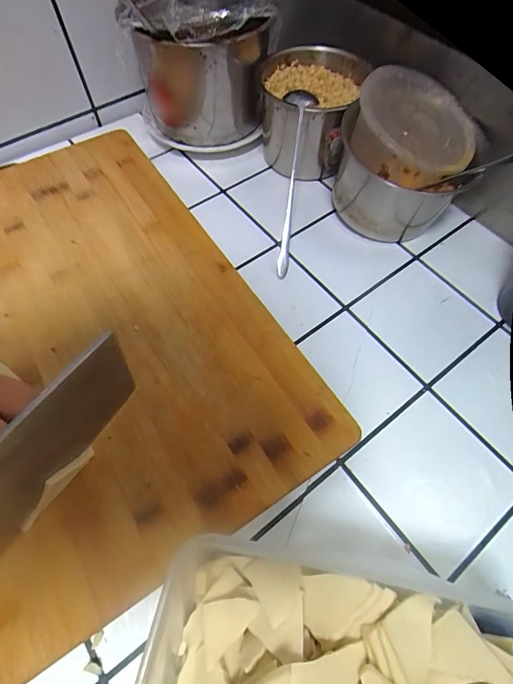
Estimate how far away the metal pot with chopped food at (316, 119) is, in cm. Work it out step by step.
Edge pixels: (318, 45), (318, 180)
Physical size ≈ 15.4 cm
Size in the image = 180 - 45 = 135 px
Focal length ≈ 370 px
Depth = focal length × physical size / size in the image = 370 × 15.4 / 135 = 42.2 cm
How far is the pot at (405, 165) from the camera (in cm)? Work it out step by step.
Edge pixels: (397, 65), (397, 243)
Physical size ≈ 17.7 cm
Size in the image = 243 - 65 = 178 px
Depth = focal length × physical size / size in the image = 370 × 17.7 / 178 = 36.8 cm
